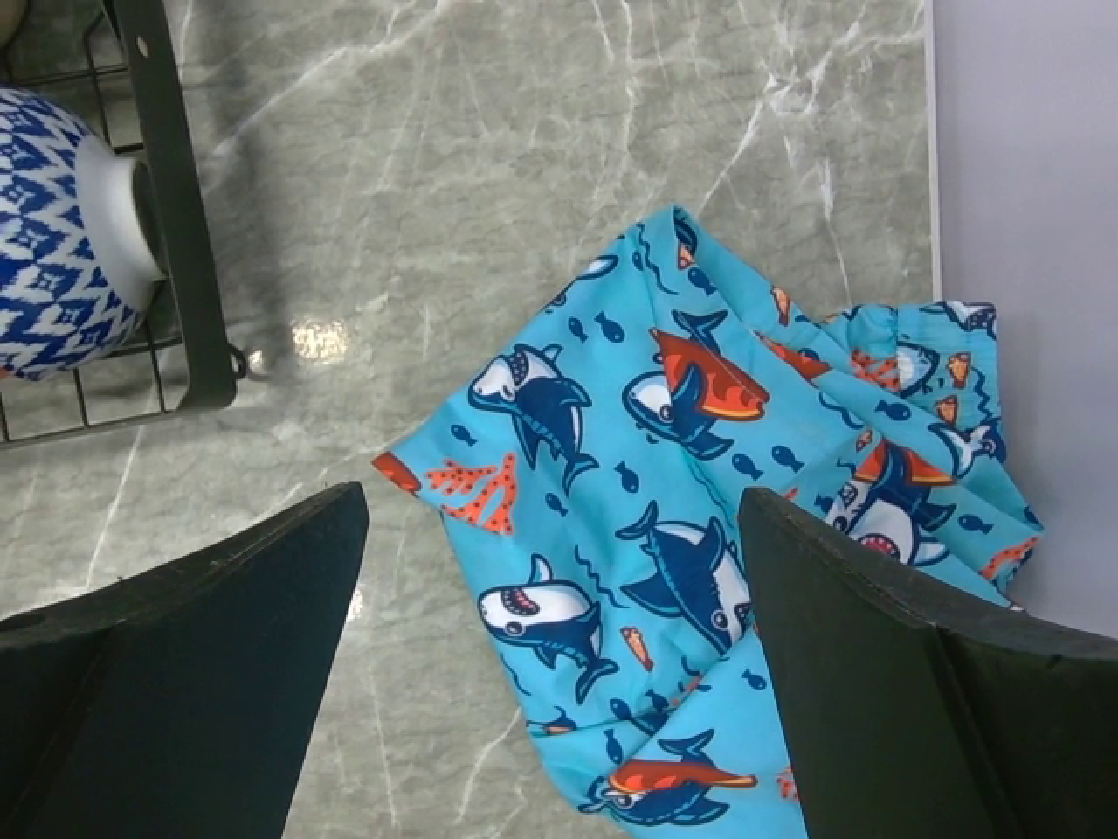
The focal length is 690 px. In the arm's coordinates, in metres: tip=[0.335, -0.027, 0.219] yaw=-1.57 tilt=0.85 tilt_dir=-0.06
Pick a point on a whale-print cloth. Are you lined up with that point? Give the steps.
Whale-print cloth: at (587, 467)
Spot straight below the gripper: (540, 444)
Error right in the image ≈ 0.024 m
Error up in the image ≈ -0.013 m
Image right, in the arm's axes = (cos(yaw), sin(yaw)) = (cos(-1.57), sin(-1.57)) = (0.001, -1.000)
Image up, in the arm's axes = (-sin(yaw), cos(yaw)) = (1.000, 0.001)
Move = error right · image right + error up · image up = 0.024 · (0.001, -1.000) + (-0.013) · (1.000, 0.001) = (-0.013, -0.024) m
Target = tip + move = (0.335, -0.027) + (-0.013, -0.024) = (0.322, -0.051) m
Length of the move = √((-0.013)² + (-0.024)²) = 0.027 m
Lined up (within 0.02 m)? 0.027 ≥ 0.02, so no
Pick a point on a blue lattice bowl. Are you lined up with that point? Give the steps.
Blue lattice bowl: at (79, 270)
Spot straight below the gripper: (540, 444)
Error right in the image ≈ -0.169 m
Error up in the image ≈ 0.069 m
Image right, in the arm's axes = (cos(yaw), sin(yaw)) = (cos(-1.57), sin(-1.57)) = (0.001, -1.000)
Image up, in the arm's axes = (-sin(yaw), cos(yaw)) = (1.000, 0.001)
Move = error right · image right + error up · image up = -0.169 · (0.001, -1.000) + 0.069 · (1.000, 0.001) = (0.069, 0.169) m
Target = tip + move = (0.335, -0.027) + (0.069, 0.169) = (0.404, 0.142) m
Length of the move = √(0.069² + 0.169²) = 0.183 m
Lined up (within 0.02 m)? 0.183 ≥ 0.02, so no
